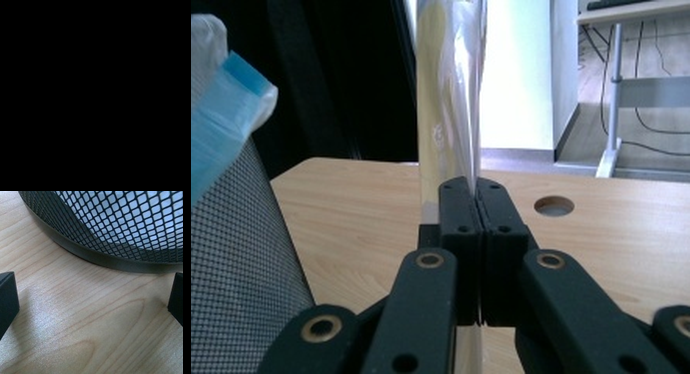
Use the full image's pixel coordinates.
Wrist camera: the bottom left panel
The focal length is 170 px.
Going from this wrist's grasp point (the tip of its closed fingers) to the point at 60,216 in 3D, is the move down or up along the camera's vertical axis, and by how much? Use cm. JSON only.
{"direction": "up", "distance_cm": 3.6}

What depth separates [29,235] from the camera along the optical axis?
0.380ft

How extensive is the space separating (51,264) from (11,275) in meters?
0.032

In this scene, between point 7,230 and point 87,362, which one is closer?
point 87,362

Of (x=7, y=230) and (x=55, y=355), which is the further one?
(x=7, y=230)

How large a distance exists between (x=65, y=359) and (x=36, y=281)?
4.9cm

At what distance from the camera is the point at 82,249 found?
100mm

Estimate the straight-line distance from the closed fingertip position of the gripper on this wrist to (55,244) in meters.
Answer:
0.041

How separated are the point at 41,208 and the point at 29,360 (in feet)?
0.267

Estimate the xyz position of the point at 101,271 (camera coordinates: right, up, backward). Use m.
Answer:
(0.006, 0.007, -0.109)

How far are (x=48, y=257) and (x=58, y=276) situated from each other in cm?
1.6

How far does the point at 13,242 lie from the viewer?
11.3 centimetres

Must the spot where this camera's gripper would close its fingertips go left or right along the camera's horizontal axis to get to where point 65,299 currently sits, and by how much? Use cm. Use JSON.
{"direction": "left", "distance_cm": 2.0}

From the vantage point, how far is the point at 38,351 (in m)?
0.087

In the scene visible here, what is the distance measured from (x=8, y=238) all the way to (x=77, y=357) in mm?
91

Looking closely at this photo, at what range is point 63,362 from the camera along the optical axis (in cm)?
8.6

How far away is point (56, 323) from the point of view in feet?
0.306

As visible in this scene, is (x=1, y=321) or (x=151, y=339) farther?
(x=151, y=339)

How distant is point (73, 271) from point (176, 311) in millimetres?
62

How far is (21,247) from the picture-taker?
4.39 inches

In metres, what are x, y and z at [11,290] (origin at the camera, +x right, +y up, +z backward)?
(-0.039, -0.004, -0.080)

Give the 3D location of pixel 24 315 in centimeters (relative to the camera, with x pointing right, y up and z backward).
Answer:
(-3.9, -1.9, -9.4)

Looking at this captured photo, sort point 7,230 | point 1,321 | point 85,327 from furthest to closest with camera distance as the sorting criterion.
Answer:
point 7,230 > point 85,327 > point 1,321

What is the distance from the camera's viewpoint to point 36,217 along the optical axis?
0.107 meters

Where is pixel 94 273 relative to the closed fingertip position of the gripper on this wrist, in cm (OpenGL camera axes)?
(-0.3, 0.8, 0.4)

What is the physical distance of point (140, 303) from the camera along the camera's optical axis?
0.102m

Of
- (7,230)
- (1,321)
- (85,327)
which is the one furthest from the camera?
(7,230)
